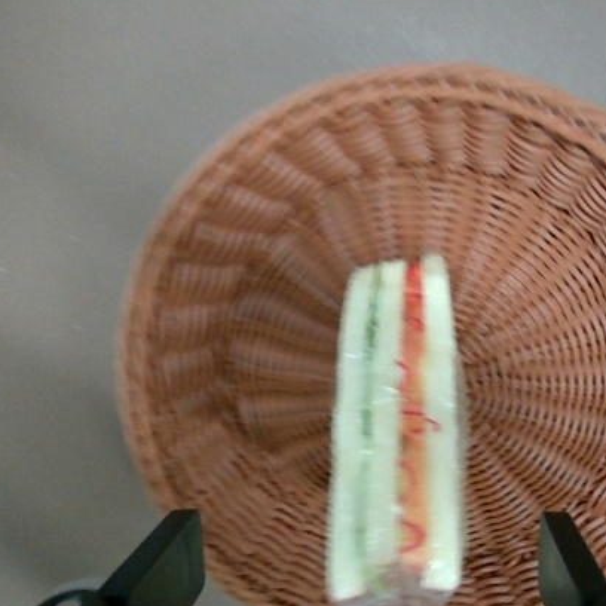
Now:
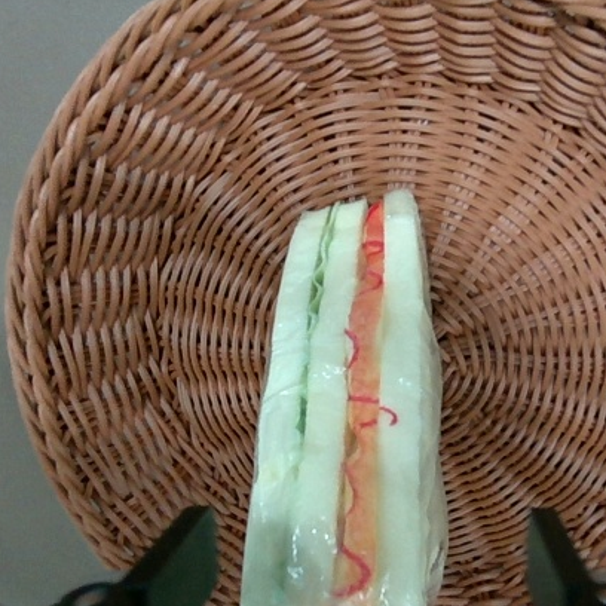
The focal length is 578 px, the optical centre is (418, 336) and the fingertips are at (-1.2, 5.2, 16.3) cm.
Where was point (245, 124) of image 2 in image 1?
[309, 195]
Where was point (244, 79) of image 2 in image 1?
[312, 164]
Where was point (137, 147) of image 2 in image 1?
[226, 214]
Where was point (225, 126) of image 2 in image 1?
[293, 198]
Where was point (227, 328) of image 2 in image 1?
[283, 355]
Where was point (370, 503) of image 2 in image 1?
[422, 486]
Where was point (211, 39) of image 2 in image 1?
[295, 138]
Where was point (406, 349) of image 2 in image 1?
[443, 376]
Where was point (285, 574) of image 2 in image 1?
[364, 536]
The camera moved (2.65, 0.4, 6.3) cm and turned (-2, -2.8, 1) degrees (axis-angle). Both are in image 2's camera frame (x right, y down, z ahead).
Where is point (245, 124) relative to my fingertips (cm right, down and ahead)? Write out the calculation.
Match in image 1: (309, 195)
Lens distortion: small
Corrected for the turn = (309, 195) rotated by (2, 2.8, -1) degrees = (335, 176)
Parallax in x = 335 - 245 = 90 px
Pixels from centre = 335 - 418 = -83 px
Depth = (focal length * move right - pixels from centre * move ahead) / parallax = (578 * 2.65 - (-83) * 6.3) / 90 = (1531.7 - (-522.9)) / 90 = 2054.6 / 90 = 22.8 cm
Right of the camera = (x - centre x) * depth / focal length = (245 - 418) * 22.8 / 578 = -6.8 cm
Down from the camera = (y - centre y) * depth / focal length = (124 - 336) * 22.8 / 578 = -8.4 cm
Offset = (right, down, depth) - fingertips = (-6.8, -8.4, 22.8) - (-1.2, 5.2, 16.3) = (-5.6, -13.6, 6.5) cm
Is that point where the fingertips would close? no
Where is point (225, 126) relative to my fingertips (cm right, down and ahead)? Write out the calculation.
Match in image 1: (293, 198)
Lens distortion: small
Corrected for the turn = (293, 198) rotated by (2, 2.8, -1) degrees = (319, 180)
Parallax in x = 319 - 225 = 94 px
Pixels from centre = 319 - 418 = -99 px
Depth = (focal length * move right - pixels from centre * move ahead) / parallax = (578 * 2.65 - (-99) * 6.3) / 94 = (1531.7 - (-623.7)) / 94 = 2155.4 / 94 = 22.9 cm
Right of the camera = (x - centre x) * depth / focal length = (225 - 418) * 22.9 / 578 = -7.6 cm
Down from the camera = (y - centre y) * depth / focal length = (126 - 336) * 22.9 / 578 = -8.3 cm
Offset = (right, down, depth) - fingertips = (-7.6, -8.3, 22.9) - (-1.2, 5.2, 16.3) = (-6.4, -13.5, 6.6) cm
Is that point where the fingertips would close? no
